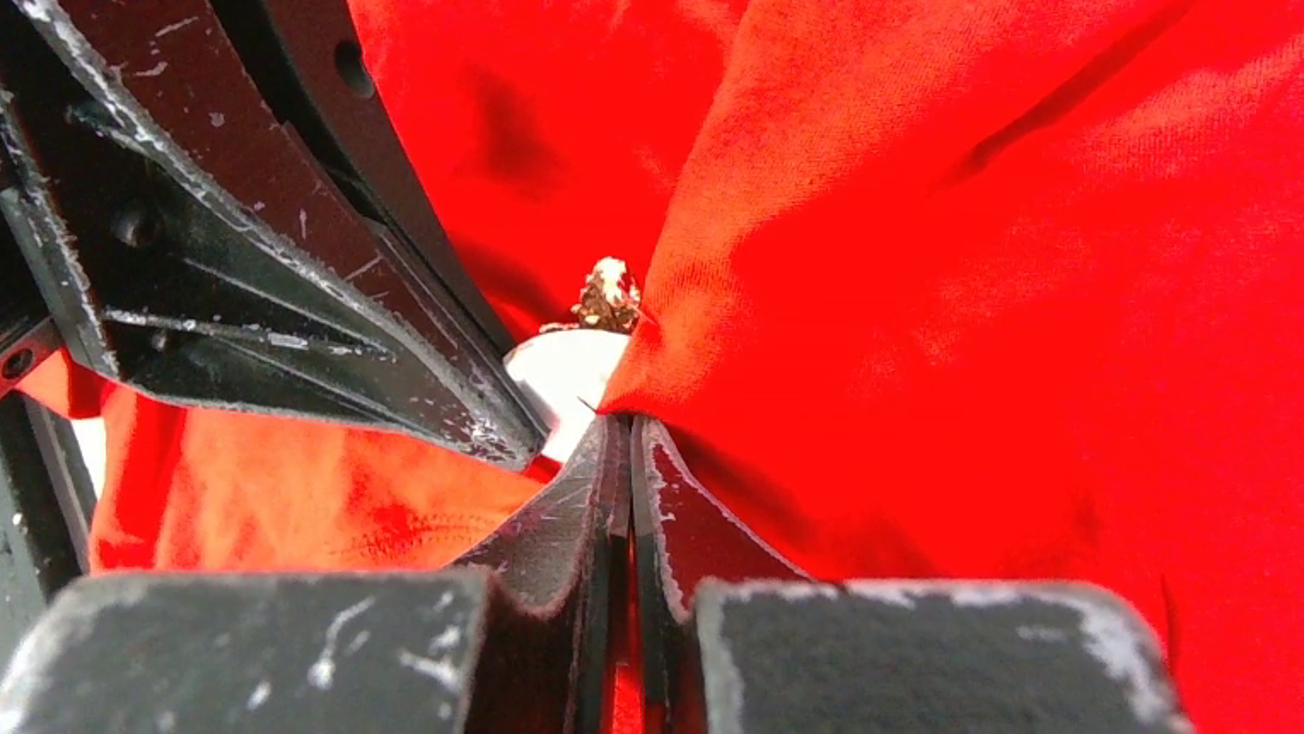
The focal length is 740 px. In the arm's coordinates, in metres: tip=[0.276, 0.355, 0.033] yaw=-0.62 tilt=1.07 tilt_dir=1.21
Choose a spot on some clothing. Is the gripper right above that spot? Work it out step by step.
Clothing: at (958, 149)
Spot straight below the gripper: (651, 431)
Gap right in the image ≈ 0.064 m
Gap up in the image ≈ 0.050 m
Image right, in the arm's axes = (cos(yaw), sin(yaw)) = (cos(-0.62), sin(-0.62)) = (0.814, -0.581)
Image up, in the arm's axes = (-sin(yaw), cos(yaw)) = (0.581, 0.814)
Move = gap right × image right + gap up × image up = 0.064 × (0.814, -0.581) + 0.050 × (0.581, 0.814) = (0.081, 0.004) m
New position = tip + move = (0.276, 0.355) + (0.081, 0.004) = (0.357, 0.359) m
Length of the move = √(0.081² + 0.004²) = 0.081 m
Lined up (within 0.02 m)? 0.081 ≥ 0.02, so no
